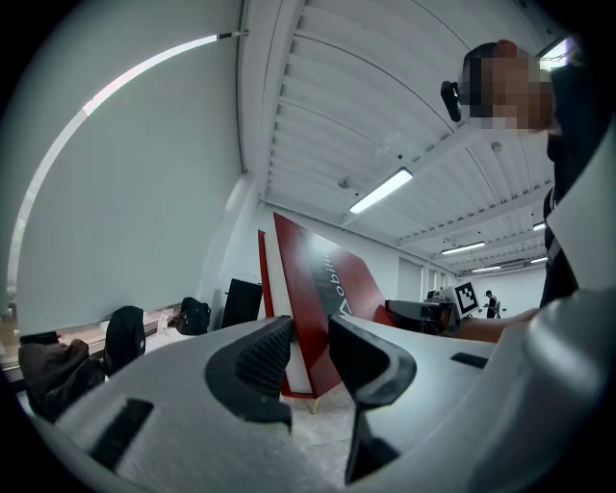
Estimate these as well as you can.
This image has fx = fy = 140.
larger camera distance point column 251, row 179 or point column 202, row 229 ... point column 251, row 179
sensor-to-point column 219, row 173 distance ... 1.34 metres
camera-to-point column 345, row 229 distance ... 3.57 metres
